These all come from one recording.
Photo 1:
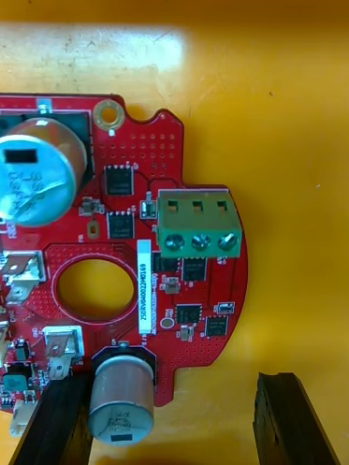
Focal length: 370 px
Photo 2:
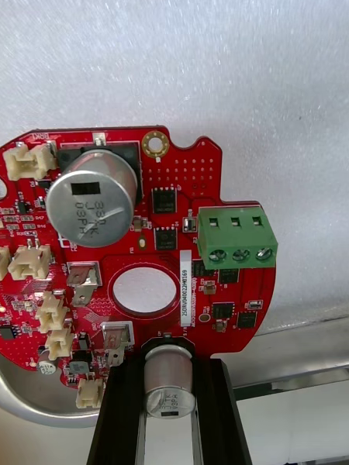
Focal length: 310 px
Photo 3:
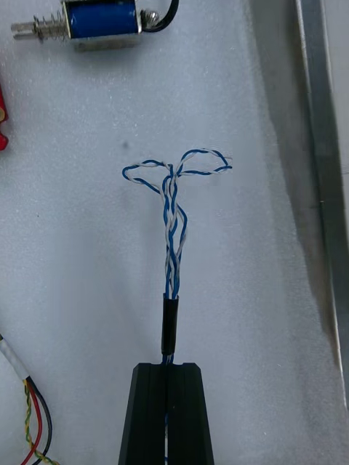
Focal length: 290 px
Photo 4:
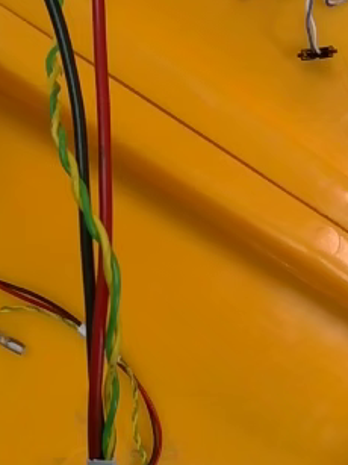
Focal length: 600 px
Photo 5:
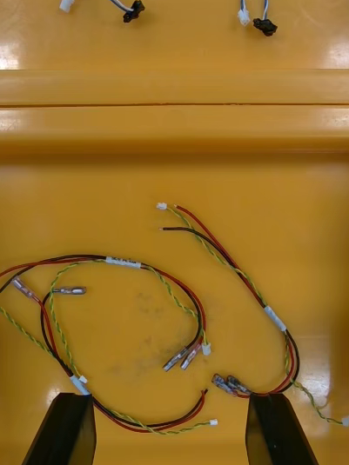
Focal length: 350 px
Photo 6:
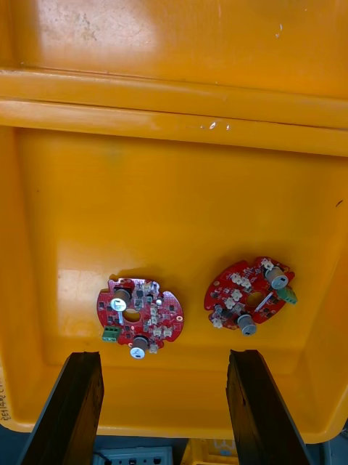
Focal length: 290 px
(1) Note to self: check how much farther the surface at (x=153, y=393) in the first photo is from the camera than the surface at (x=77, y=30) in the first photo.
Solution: Approximately 2.1 centimetres.
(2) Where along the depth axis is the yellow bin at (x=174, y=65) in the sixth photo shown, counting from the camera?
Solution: I'd estimate 21.0 centimetres.
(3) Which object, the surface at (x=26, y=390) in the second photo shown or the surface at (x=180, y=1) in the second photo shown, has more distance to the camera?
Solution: That would be the surface at (x=26, y=390) in the second photo shown.
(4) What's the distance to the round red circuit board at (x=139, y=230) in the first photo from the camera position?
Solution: I'd say 8.6 centimetres.
